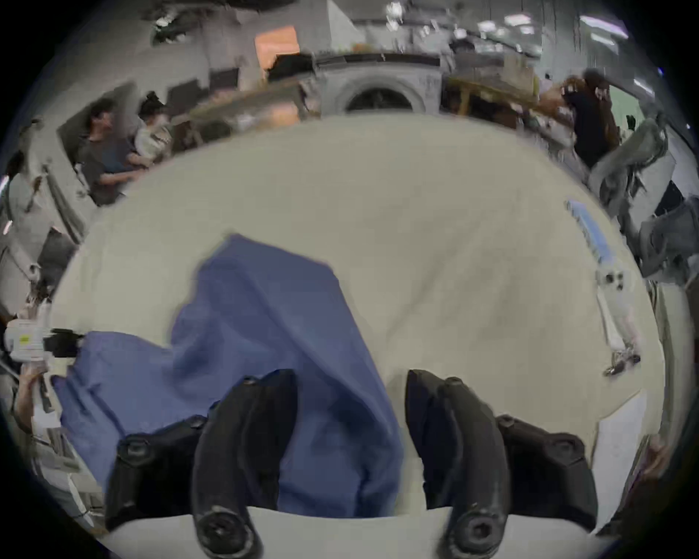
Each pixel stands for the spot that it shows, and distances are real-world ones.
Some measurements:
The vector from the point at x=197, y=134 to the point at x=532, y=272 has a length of 176 cm.
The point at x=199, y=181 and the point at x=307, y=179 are 24 cm apart.
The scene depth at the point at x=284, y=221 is 20 cm.
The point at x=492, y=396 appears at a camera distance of 11 cm.
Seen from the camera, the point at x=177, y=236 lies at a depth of 22 cm.
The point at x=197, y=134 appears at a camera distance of 95 cm.
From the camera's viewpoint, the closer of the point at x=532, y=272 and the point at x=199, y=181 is the point at x=532, y=272.
